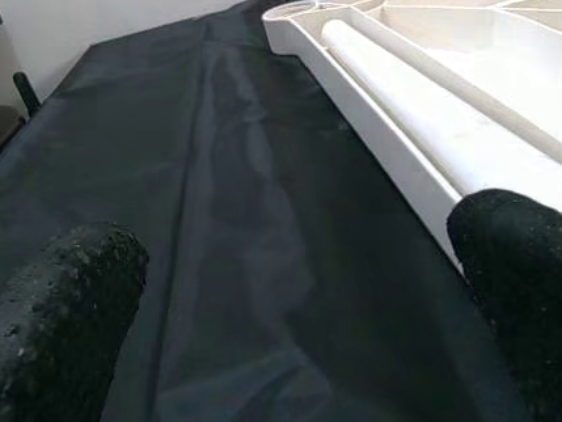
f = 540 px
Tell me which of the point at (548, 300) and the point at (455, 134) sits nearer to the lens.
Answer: the point at (548, 300)
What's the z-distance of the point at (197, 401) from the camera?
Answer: 18.3 centimeters
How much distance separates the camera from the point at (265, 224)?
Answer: 26.1 centimeters
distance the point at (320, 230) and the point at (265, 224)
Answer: 2.9 centimeters
